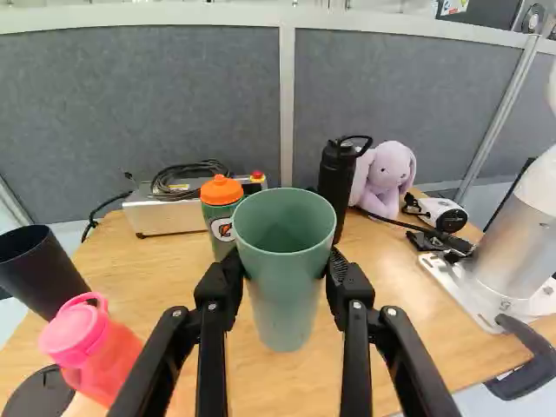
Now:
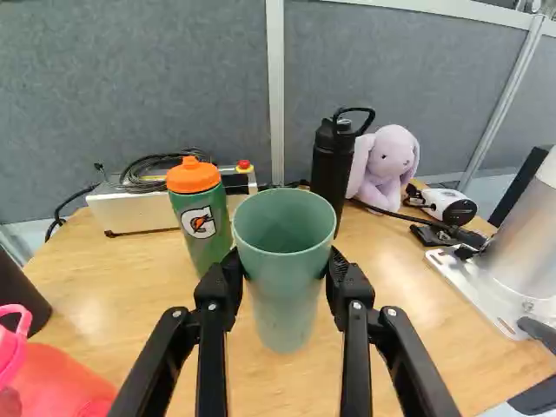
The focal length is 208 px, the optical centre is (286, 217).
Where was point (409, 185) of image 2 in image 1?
[407, 194]
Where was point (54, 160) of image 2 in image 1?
[87, 168]
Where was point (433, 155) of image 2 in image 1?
[433, 164]
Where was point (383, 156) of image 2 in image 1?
[382, 169]
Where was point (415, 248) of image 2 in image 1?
[410, 252]
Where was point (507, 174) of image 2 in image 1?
[505, 182]
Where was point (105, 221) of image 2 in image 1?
[137, 224]
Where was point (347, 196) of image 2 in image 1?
[349, 204]
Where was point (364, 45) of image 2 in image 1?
[367, 67]
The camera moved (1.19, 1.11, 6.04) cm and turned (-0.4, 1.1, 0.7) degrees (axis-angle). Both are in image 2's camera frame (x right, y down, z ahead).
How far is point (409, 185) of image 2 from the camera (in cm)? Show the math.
In image 1: (407, 194)
Lens distortion: small
Without the rotation = (407, 194) rotated by (0.4, -1.1, -0.7) degrees = (402, 191)
Shift in x = 402 − 409 = -7 px, too small to triangulate
Depth ≈ 62.0 cm
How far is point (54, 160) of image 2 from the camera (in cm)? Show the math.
In image 1: (87, 168)
Lens distortion: too large to triangulate
Depth ≈ 52.4 cm
